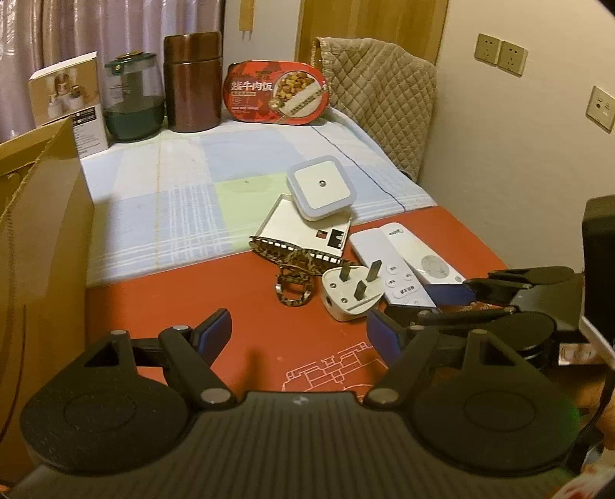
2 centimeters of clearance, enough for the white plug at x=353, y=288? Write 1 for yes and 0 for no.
0
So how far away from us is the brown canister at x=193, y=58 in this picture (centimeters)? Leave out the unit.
39.9
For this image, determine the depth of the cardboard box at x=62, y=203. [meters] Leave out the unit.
0.189
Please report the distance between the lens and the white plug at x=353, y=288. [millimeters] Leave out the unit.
230
